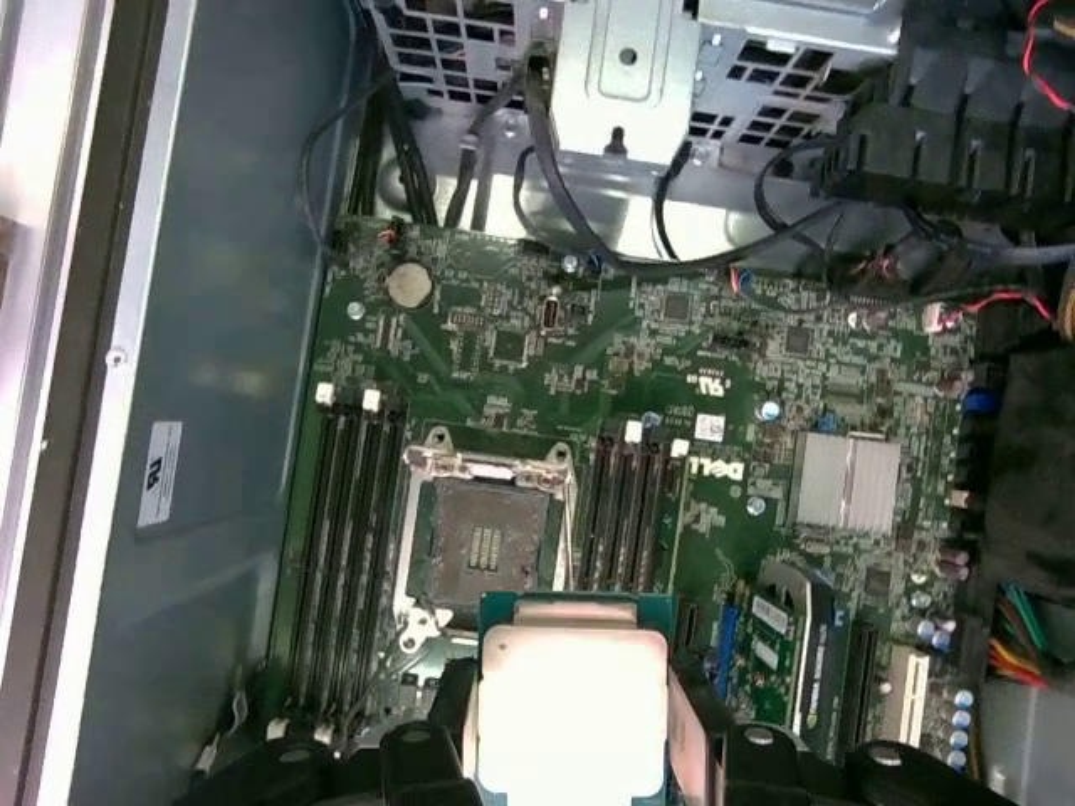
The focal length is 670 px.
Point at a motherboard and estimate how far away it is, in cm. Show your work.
Pixel: (528, 423)
Edges: (294, 468), (946, 537)
Size in the image = √((946 - 294)² + (537 - 468)²) = 656 px
Real size ≈ 30.5 cm
Depth = focal length × real size / size in the image = 670 × 30.5 / 656 = 31.2 cm
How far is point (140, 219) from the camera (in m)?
0.156
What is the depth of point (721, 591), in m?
0.308
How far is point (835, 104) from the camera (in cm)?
27.3
